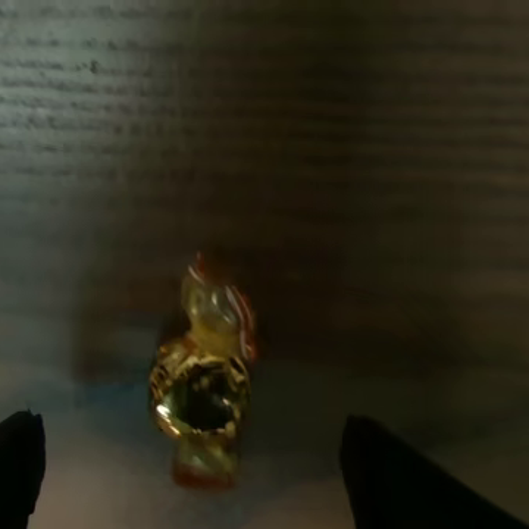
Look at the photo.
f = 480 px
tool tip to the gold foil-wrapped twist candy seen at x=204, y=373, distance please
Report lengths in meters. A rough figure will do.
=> It measures 0.01 meters.
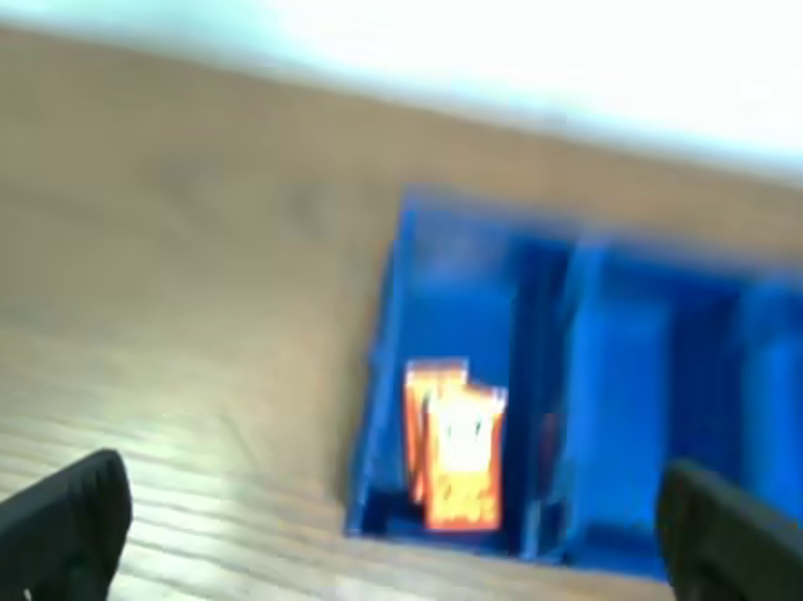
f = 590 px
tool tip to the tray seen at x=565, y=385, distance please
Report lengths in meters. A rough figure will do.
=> It measures 0.22 meters.
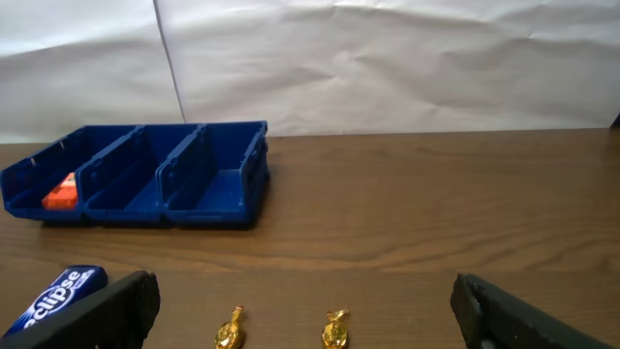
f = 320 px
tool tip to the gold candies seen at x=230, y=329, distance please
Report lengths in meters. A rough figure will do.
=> It measures 0.19 meters.
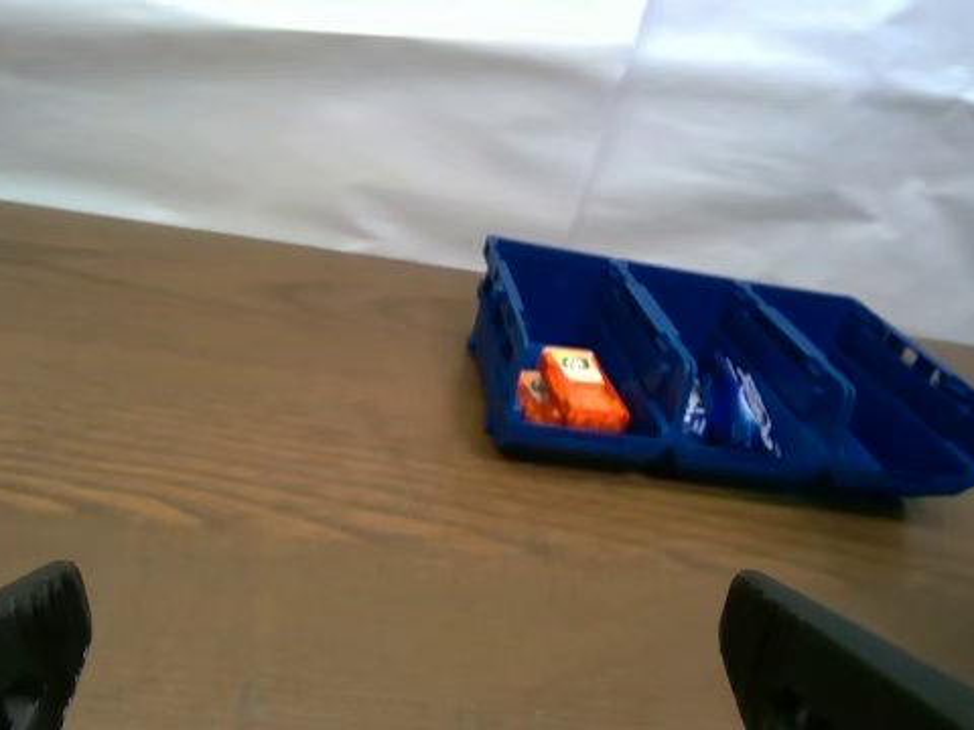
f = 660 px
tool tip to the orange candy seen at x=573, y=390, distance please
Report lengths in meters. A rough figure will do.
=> It measures 0.31 meters.
